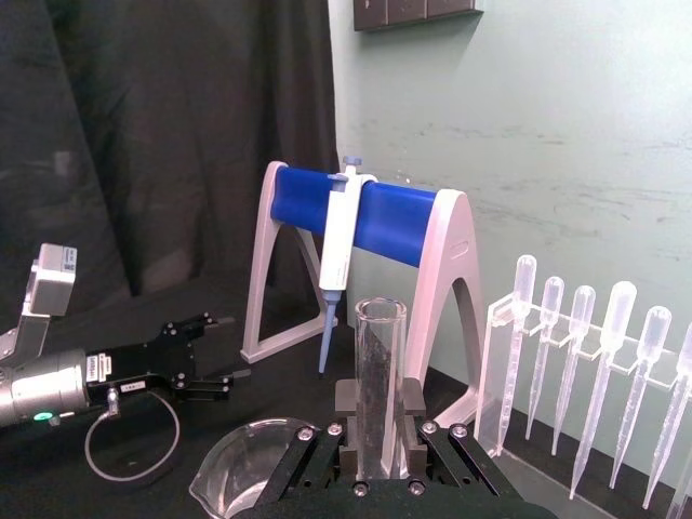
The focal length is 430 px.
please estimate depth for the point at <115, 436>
Roughly 48 cm
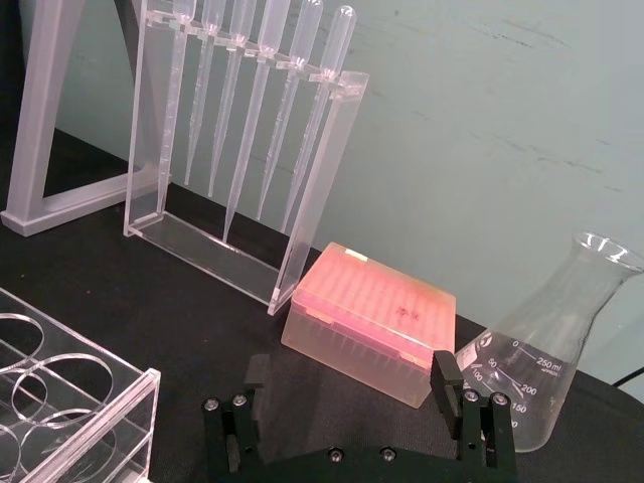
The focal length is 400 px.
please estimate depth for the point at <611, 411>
Roughly 35 cm
